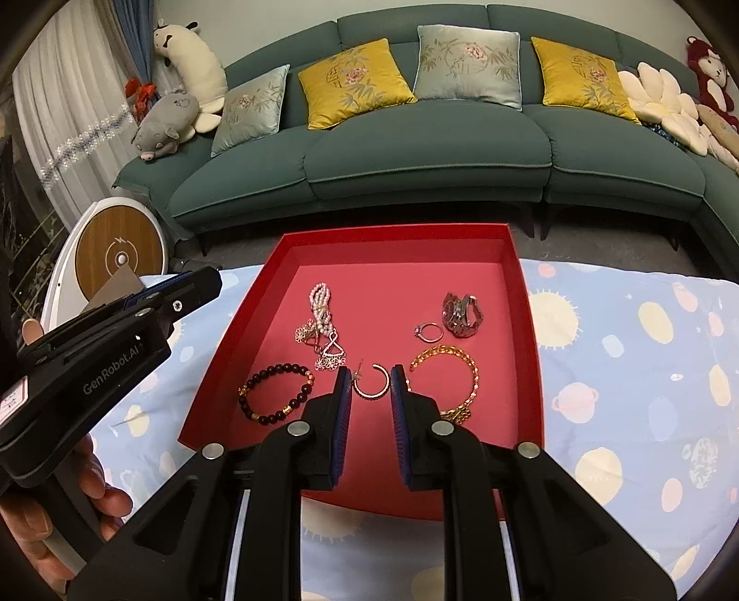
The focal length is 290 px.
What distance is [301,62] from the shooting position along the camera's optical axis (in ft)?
3.242

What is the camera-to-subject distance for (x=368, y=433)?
0.629 ft

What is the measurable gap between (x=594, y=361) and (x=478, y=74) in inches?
40.92

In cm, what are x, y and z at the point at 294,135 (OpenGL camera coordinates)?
(-27.9, 60.7, -90.0)

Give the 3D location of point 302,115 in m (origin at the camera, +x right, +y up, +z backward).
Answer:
(-0.297, 0.813, -1.042)

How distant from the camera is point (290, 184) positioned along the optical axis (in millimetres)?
799

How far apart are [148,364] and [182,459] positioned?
213 mm

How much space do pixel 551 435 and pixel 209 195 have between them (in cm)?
113.3

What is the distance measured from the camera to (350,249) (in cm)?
30.5

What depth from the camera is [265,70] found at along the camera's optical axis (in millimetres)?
1038

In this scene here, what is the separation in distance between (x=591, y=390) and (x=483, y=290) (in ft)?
0.452

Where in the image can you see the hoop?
(371, 383)

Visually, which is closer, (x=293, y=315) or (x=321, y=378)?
(x=321, y=378)

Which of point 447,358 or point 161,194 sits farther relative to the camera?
point 161,194

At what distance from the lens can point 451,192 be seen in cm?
74.9

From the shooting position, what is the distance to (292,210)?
0.910 metres

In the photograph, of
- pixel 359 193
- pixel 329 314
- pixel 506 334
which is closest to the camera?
pixel 506 334

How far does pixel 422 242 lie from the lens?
0.909ft
